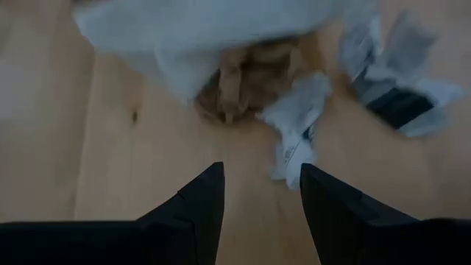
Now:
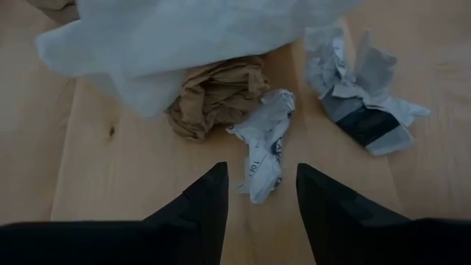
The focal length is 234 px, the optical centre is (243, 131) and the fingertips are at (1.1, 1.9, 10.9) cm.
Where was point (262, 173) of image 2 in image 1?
[297, 159]
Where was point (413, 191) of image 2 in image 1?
[447, 173]
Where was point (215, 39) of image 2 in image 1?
[256, 15]
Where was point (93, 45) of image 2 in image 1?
[134, 21]
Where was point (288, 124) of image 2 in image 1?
[322, 110]
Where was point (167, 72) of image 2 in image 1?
[207, 52]
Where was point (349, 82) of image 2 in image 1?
[383, 64]
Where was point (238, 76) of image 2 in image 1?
[275, 57]
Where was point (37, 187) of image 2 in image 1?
[59, 173]
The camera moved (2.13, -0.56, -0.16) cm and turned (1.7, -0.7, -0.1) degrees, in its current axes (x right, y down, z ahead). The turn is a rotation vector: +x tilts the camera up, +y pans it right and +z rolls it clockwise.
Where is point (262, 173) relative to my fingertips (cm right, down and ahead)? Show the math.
Match in image 1: (297, 159)
Lens distortion: small
With the camera's turn undone = (297, 159) rotated by (-1.7, 0.7, 0.1) degrees = (300, 166)
Disparity in x = 300 - 262 = 38 px
Pixels from centre = 300 - 243 = 57 px
Depth = (focal length * move right - pixels from centre * move ahead) / disparity = (234 * 2.13 - 57 * (-0.16)) / 38 = (498.42 - (-9.12)) / 38 = 507.54 / 38 = 13.4 cm
Right of the camera = (x - centre x) * depth / focal length = (262 - 243) * 13.4 / 234 = 1.1 cm
Down from the camera = (y - centre y) * depth / focal length = (173 - 131) * 13.4 / 234 = 2.4 cm
Offset = (right, down, depth) - fingertips = (1.1, 2.4, 13.4) - (1.1, 1.9, 10.9) = (0.0, 0.5, 2.5) cm
If I closed now, would that point be between the fingertips? no
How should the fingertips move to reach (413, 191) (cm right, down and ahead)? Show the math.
Match in image 1: (447, 173)
Lens distortion: small
With the camera's turn undone = (447, 173) rotated by (-1.7, 0.7, 0.1) degrees = (453, 181)
Disparity in x = 453 - 413 = 40 px
Pixels from centre = 453 - 243 = 210 px
Depth = (focal length * move right - pixels from centre * move ahead) / disparity = (234 * 2.13 - 210 * (-0.16)) / 40 = (498.42 - (-33.6)) / 40 = 532.02 / 40 = 13.3 cm
Right of the camera = (x - centre x) * depth / focal length = (413 - 243) * 13.3 / 234 = 9.7 cm
Down from the camera = (y - centre y) * depth / focal length = (191 - 131) * 13.3 / 234 = 3.4 cm
Offset = (right, down, depth) - fingertips = (9.7, 3.4, 13.3) - (1.1, 1.9, 10.9) = (8.6, 1.5, 2.4) cm
If I closed now, would that point be between the fingertips? no
